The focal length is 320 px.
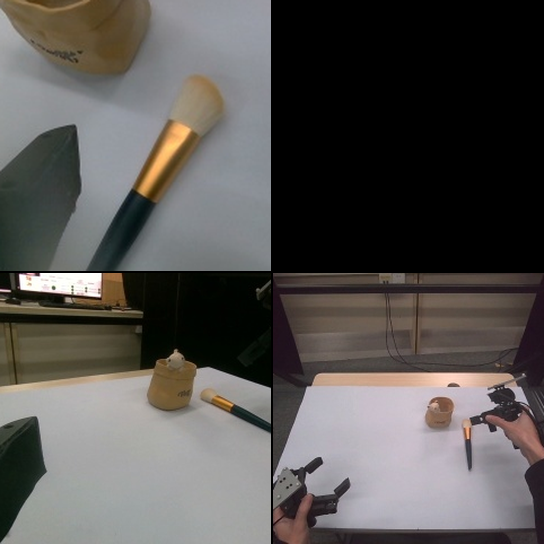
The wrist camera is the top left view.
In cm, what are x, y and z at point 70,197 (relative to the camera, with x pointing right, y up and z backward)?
(-1.9, -1.8, -9.5)

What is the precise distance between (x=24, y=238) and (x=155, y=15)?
0.616 feet

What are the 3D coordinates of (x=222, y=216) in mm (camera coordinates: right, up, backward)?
(50, -46, -180)

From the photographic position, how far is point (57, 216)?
0.285ft

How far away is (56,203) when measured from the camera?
85mm

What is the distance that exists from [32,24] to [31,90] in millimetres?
70

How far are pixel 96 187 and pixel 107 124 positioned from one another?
0.132 ft

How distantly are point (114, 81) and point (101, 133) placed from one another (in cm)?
3.7

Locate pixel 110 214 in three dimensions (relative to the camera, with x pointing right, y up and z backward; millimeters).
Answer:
(-15, -48, -194)

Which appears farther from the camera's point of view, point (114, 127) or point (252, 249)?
point (114, 127)

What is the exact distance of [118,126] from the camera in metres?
0.207

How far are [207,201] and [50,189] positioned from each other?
0.123 metres

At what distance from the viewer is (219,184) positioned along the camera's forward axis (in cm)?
18.4

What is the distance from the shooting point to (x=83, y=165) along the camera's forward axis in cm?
20.6

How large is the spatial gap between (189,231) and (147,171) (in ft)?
0.138

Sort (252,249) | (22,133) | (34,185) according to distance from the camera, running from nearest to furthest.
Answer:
(34,185) → (252,249) → (22,133)

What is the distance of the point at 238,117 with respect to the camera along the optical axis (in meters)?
0.191

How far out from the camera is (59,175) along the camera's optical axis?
86 mm

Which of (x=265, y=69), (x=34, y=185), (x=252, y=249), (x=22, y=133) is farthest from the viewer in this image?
(x=22, y=133)

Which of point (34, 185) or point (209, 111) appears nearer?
point (34, 185)

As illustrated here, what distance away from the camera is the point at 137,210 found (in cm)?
17.9

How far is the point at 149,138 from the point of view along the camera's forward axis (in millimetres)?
200

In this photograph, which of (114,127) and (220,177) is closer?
(220,177)
